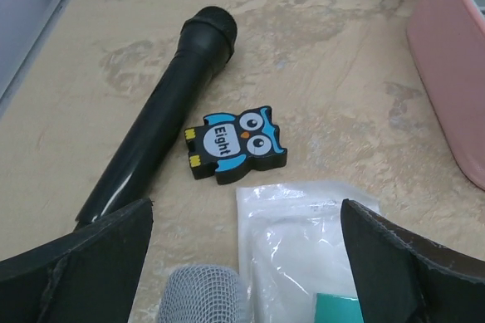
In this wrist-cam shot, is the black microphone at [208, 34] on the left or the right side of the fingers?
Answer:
Left.
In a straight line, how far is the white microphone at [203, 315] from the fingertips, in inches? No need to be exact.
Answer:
2 inches.
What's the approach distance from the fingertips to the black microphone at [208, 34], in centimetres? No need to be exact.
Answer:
18 centimetres.
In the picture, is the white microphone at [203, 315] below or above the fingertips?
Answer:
Below.
